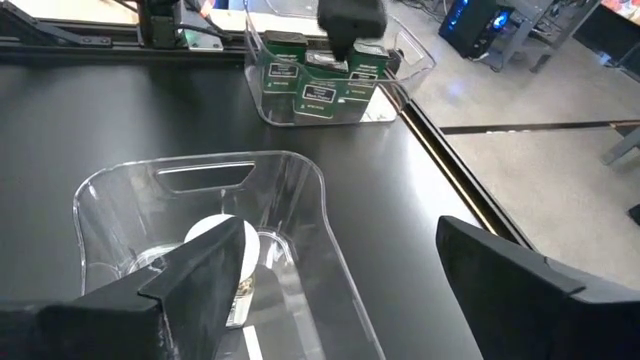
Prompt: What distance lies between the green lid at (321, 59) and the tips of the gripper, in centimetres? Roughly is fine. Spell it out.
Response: Thirty-eight centimetres

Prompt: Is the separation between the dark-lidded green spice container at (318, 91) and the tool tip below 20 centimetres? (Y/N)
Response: N

